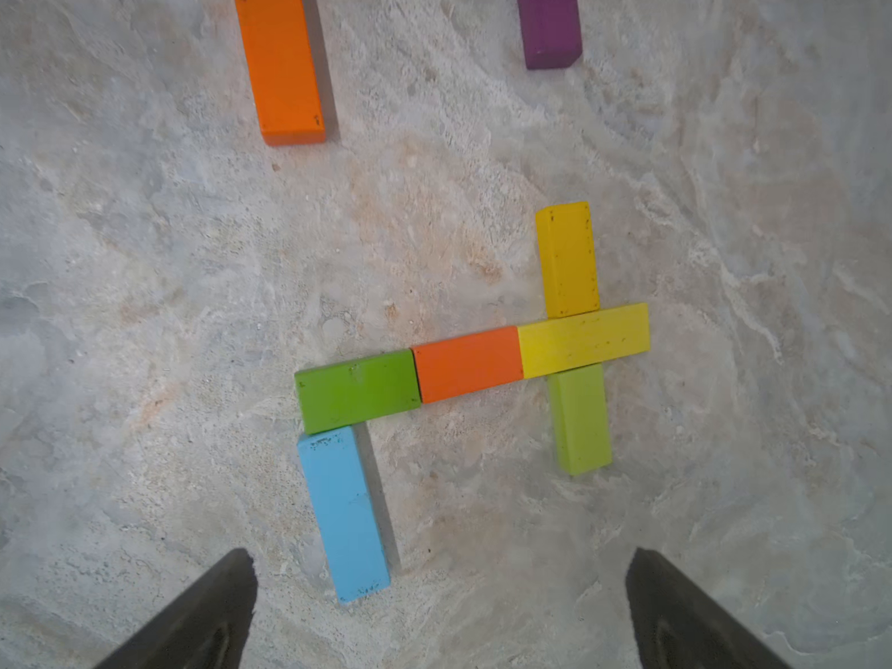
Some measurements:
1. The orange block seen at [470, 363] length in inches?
2.4 inches
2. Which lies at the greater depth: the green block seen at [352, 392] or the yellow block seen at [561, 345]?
the yellow block
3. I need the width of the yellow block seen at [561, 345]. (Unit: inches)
1.2 inches
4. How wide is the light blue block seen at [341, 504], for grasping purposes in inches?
1.1 inches
